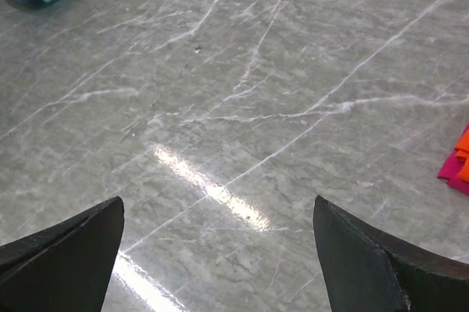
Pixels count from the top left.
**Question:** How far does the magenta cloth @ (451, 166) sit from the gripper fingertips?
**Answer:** 303 millimetres.

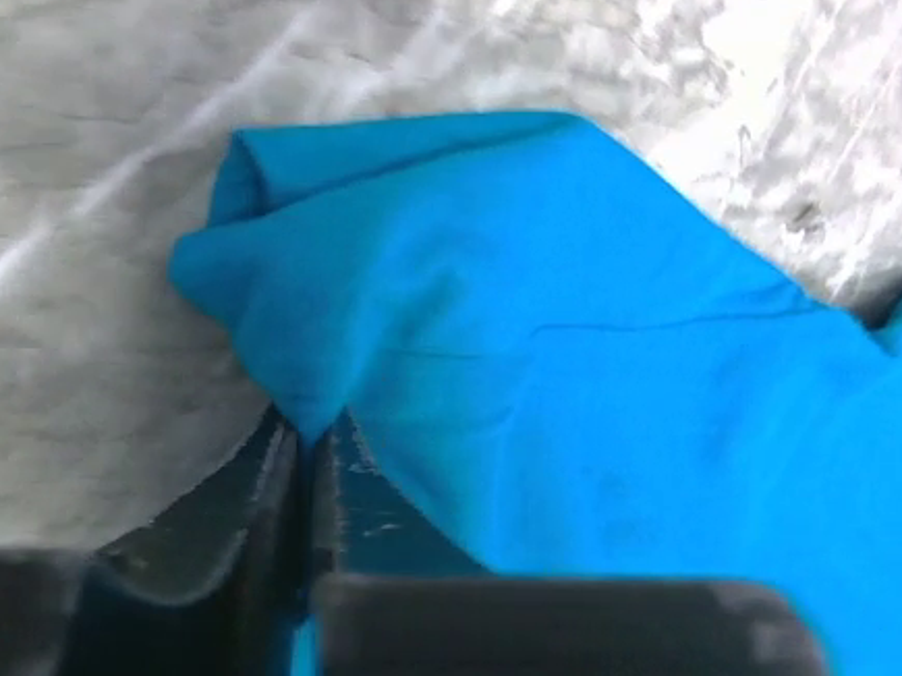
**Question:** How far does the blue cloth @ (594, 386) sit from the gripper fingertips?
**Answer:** 74 millimetres.

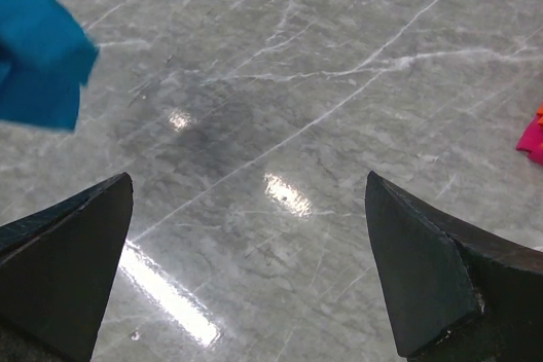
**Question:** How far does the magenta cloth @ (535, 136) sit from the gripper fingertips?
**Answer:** 303 millimetres.

